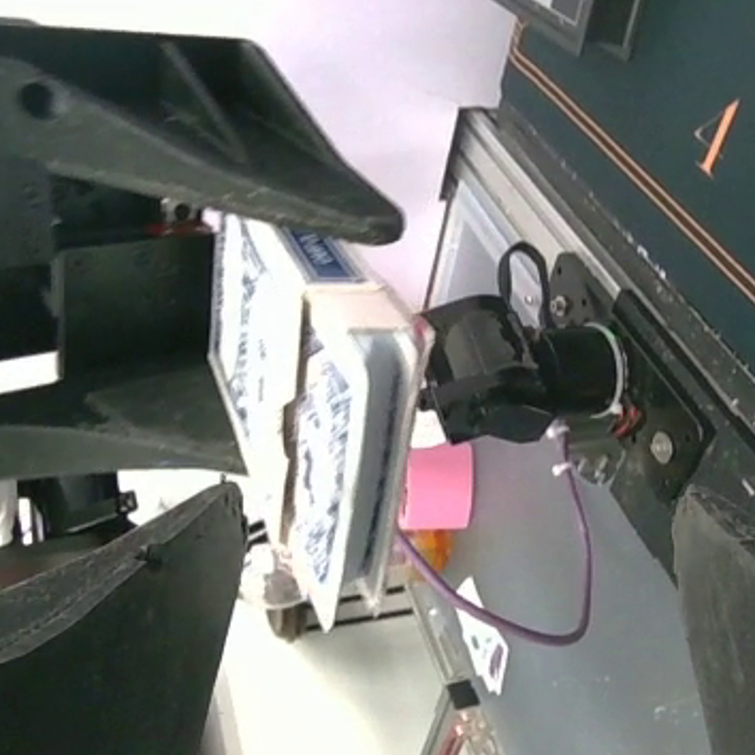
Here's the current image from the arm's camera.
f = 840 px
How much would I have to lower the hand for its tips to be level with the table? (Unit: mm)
275 mm.
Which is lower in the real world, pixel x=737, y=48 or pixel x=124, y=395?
Pixel x=737, y=48.
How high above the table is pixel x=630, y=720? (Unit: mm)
0 mm.
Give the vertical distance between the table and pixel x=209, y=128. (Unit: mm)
302 mm.
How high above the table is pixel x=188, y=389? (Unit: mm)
308 mm.
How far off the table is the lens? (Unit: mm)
332 mm.
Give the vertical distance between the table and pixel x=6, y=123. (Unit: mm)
344 mm.
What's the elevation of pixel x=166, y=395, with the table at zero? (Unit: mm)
314 mm.
